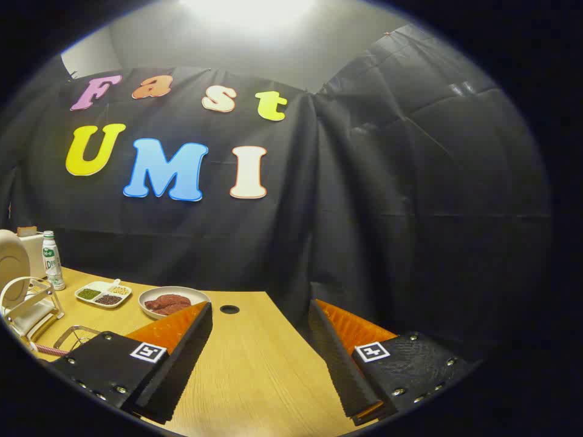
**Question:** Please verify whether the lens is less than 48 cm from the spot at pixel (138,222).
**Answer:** No

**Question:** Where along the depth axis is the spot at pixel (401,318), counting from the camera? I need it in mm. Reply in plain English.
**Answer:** From where the picture was taken, the spot at pixel (401,318) is about 522 mm away.

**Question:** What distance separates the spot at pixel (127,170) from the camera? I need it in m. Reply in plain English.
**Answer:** From the lens, the spot at pixel (127,170) is about 0.612 m away.

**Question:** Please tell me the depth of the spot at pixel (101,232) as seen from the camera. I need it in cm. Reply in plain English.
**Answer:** The camera is separated from the spot at pixel (101,232) by 53.2 cm.

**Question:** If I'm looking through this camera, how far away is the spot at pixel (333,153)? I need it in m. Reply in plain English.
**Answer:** In this image, the depth of the spot at pixel (333,153) is roughly 0.935 m.

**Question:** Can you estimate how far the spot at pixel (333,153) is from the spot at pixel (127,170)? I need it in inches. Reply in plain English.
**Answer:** The actual distance between the spot at pixel (127,170) and the spot at pixel (333,153) is close to 38.0 in.

